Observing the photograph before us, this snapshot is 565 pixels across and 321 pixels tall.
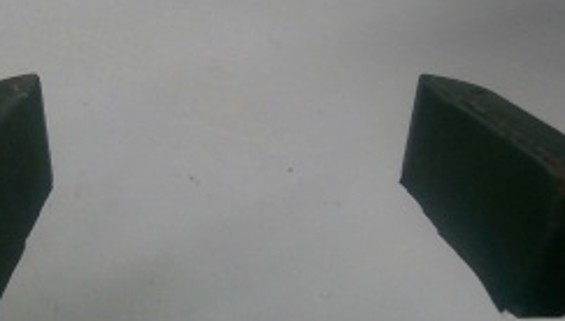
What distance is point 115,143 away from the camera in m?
0.184

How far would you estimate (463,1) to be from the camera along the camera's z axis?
1.103 ft

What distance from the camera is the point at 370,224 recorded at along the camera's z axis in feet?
0.653

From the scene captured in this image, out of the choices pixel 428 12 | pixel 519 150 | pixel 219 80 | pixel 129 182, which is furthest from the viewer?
pixel 428 12

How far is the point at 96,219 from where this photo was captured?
16.2 centimetres

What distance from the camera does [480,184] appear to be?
0.094 meters

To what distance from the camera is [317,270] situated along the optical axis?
0.585 feet

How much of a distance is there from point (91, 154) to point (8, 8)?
3.63 inches

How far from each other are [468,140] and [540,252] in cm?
2.2

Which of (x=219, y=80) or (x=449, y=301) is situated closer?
(x=449, y=301)

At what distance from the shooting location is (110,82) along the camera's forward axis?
201 mm

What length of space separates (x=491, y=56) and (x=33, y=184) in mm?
275

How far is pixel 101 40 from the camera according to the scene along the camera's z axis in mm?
215

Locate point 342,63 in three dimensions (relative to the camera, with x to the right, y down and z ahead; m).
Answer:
(0.029, -0.048, 0.258)

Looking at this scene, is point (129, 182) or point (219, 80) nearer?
point (129, 182)

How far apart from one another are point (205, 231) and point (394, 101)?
12.2cm

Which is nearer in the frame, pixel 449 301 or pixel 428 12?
pixel 449 301

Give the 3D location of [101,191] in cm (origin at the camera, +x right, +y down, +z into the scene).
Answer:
(-6.3, 1.1, 16.9)

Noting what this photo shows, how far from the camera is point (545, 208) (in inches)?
3.25

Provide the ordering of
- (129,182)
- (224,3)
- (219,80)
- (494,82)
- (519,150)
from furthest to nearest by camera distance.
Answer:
(494,82) > (224,3) > (219,80) > (129,182) > (519,150)

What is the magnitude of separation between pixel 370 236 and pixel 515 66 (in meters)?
0.165

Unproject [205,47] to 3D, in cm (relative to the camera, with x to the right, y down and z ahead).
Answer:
(-3.7, -5.3, 23.4)
